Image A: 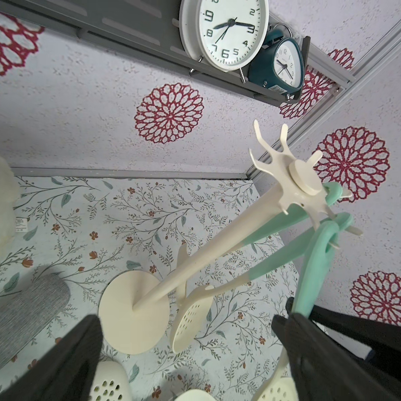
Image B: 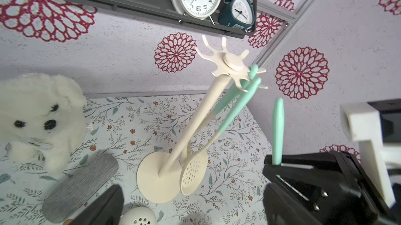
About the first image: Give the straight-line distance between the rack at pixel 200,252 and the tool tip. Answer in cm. 15.6
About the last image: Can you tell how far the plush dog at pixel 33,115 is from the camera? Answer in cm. 26.1
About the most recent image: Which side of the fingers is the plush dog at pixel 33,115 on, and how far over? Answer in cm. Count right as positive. -27.5
